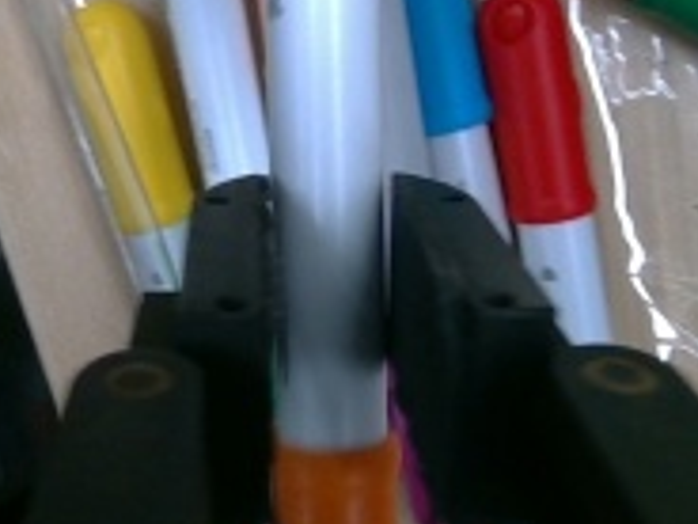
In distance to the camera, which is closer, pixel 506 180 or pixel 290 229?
pixel 290 229

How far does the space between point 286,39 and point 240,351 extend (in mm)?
46

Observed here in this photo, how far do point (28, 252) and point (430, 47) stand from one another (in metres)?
0.099

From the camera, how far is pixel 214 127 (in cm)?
15.9

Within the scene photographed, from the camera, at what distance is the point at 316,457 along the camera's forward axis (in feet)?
0.339

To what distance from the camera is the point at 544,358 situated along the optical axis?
7.9 centimetres

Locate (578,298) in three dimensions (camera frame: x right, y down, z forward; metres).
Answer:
(0.044, 0.007, 0.168)

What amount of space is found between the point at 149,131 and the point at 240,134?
0.064ft

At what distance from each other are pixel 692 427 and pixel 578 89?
10.6 cm

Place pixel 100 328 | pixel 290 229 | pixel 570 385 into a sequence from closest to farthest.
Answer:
1. pixel 570 385
2. pixel 290 229
3. pixel 100 328

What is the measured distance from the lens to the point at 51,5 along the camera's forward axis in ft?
0.543

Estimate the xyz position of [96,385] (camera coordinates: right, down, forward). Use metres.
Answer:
(-0.022, 0.011, 0.071)

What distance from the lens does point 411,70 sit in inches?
6.31

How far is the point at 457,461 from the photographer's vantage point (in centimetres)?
8.1

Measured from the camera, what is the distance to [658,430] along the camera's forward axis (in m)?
0.069

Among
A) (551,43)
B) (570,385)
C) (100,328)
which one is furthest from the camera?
(100,328)

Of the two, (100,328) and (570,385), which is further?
(100,328)

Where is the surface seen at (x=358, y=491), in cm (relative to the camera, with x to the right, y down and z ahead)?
(0.1, 2.8, 10.4)

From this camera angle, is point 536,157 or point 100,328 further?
point 100,328

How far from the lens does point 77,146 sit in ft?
0.572

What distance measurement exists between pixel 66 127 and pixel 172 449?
127 millimetres

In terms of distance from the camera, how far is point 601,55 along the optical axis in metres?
0.172
